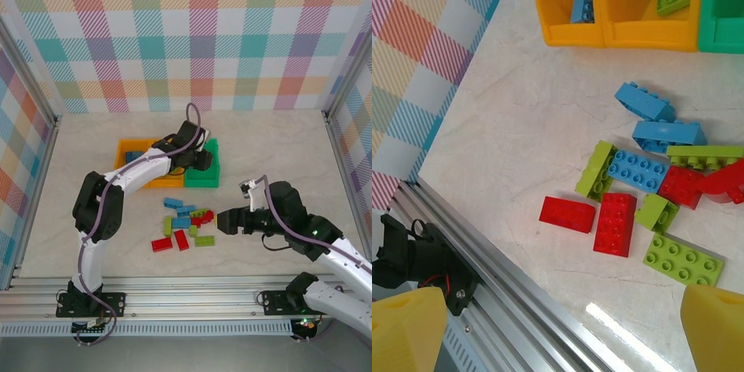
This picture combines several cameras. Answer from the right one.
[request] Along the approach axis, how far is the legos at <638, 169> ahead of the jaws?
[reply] It's 8.7 inches.
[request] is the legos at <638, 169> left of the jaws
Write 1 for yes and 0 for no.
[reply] 0
